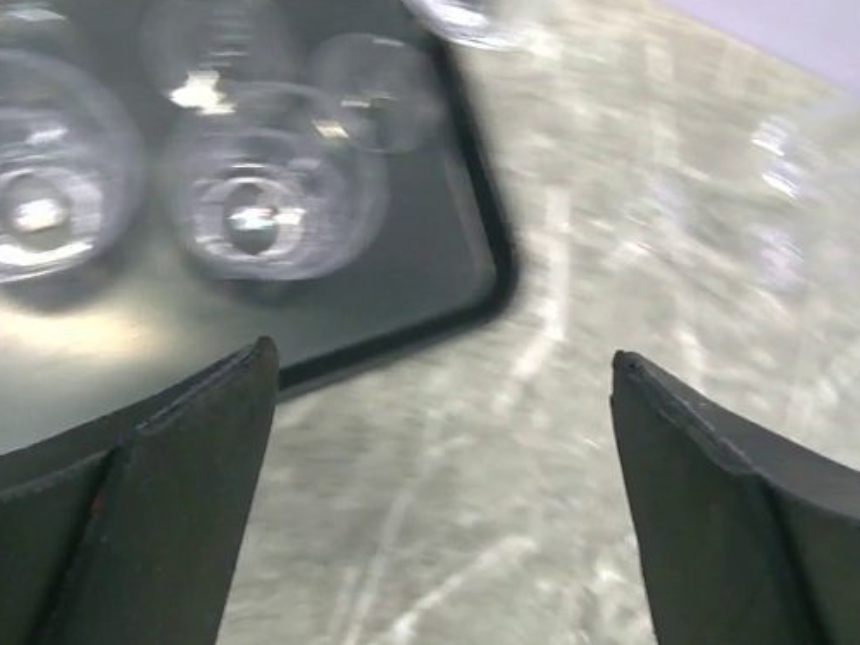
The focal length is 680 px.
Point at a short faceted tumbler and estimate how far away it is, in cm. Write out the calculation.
Pixel: (278, 200)
Opposite edges: (173, 181), (386, 181)
Apparent size = 386 − 173 = 213 px
True size ≈ 11.4 cm
Distance = focal length × true size / apparent size = 680 × 11.4 / 213 = 36.4 cm
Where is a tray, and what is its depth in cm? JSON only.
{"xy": [30, 359], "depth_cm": 30.6}
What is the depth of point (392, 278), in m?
0.387
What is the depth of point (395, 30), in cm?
40.7
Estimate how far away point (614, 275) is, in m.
0.460
